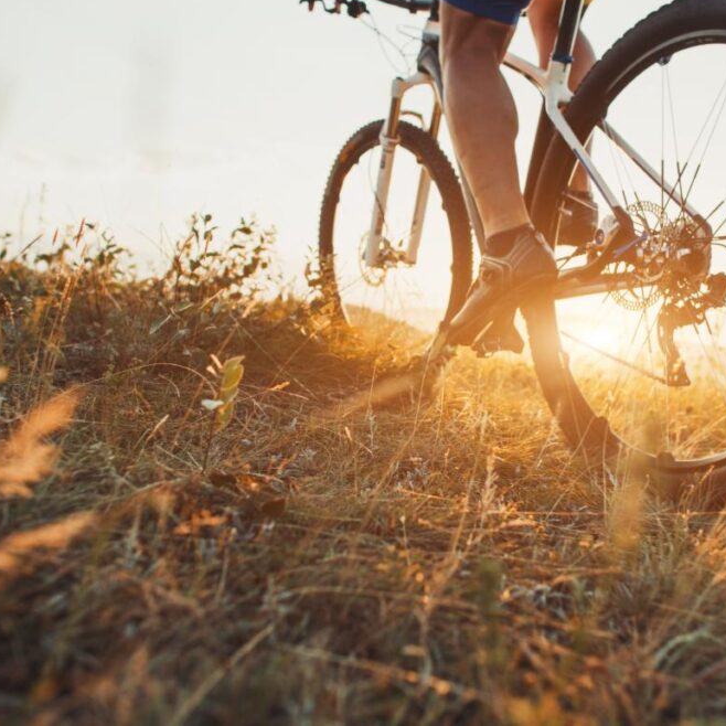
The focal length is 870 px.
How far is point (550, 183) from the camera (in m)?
1.58
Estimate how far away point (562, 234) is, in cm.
163.6
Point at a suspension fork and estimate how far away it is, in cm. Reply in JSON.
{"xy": [388, 169], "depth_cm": 211.5}
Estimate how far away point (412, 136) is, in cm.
206.6
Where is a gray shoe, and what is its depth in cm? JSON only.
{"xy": [503, 287], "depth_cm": 142.3}
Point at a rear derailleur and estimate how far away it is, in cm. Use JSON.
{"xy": [687, 315], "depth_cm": 132.6}
